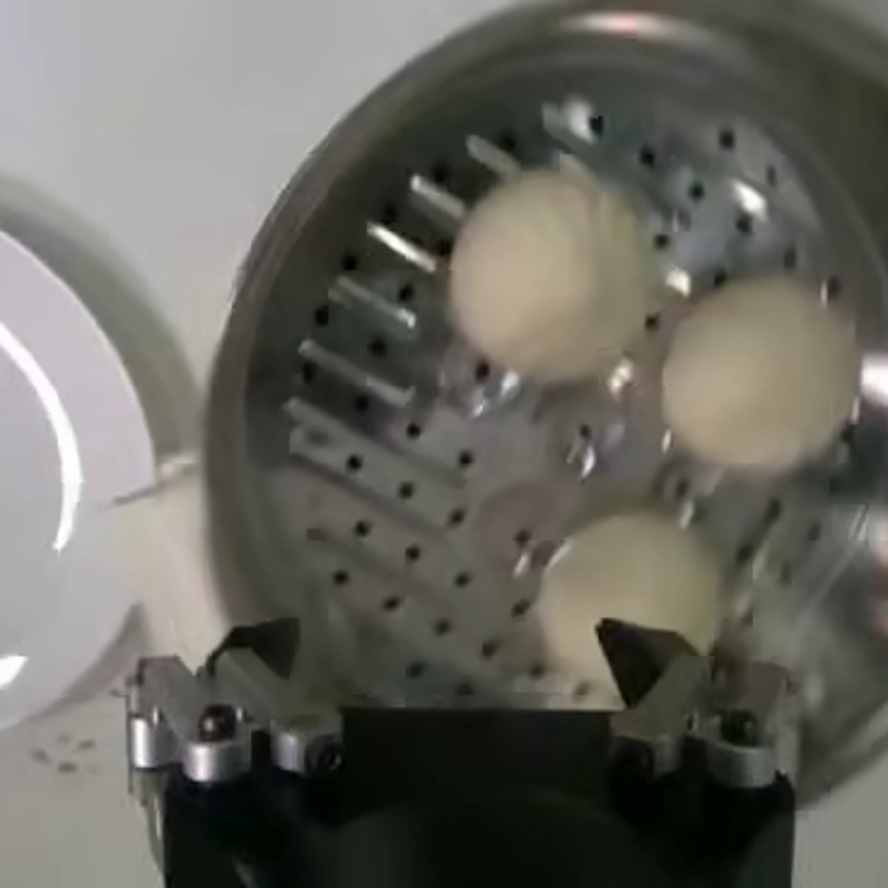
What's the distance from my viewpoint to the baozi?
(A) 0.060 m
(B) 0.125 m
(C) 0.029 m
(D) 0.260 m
(D)
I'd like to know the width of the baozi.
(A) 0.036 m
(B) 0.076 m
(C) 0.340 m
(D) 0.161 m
(B)
